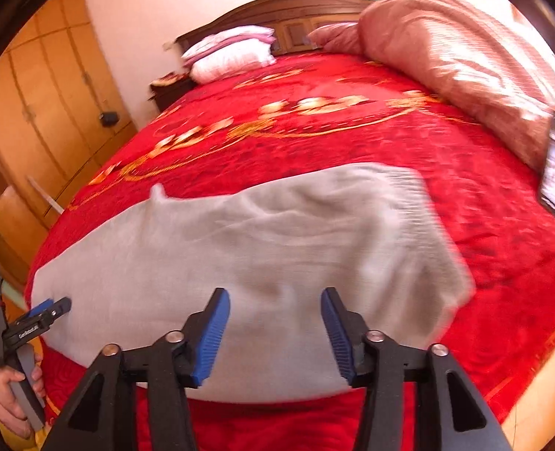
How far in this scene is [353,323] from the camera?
81 mm

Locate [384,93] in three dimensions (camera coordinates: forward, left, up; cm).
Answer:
(38.4, -22.5, 28.1)

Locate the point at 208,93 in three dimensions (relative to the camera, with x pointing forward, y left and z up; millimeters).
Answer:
(931, 331, 638)

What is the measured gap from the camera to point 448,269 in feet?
0.342

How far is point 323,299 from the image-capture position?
0.105 metres

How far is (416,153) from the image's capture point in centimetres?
21.5

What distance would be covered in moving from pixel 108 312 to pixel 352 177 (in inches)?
10.02

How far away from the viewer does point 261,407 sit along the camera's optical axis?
0.366ft

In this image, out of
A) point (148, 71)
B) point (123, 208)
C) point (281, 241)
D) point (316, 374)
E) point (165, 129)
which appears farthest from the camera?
point (148, 71)

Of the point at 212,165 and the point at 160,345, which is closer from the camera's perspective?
the point at 160,345

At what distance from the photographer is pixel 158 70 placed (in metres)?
1.690

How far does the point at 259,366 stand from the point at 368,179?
14.5 cm

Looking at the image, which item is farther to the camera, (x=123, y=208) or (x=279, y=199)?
(x=123, y=208)

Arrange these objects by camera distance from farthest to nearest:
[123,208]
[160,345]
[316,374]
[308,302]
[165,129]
[165,129] > [123,208] > [308,302] > [316,374] > [160,345]

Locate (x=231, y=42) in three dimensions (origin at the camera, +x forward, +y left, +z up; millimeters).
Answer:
(1127, 298, 1219)

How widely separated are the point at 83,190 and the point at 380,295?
2.340 feet

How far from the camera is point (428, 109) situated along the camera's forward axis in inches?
11.72

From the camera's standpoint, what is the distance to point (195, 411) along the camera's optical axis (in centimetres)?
11.4

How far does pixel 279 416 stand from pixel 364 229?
13.1cm

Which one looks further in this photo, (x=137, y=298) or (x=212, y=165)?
(x=212, y=165)

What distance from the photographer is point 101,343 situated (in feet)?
0.493

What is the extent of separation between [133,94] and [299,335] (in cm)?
279.1

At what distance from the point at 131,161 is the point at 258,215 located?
1.536 feet
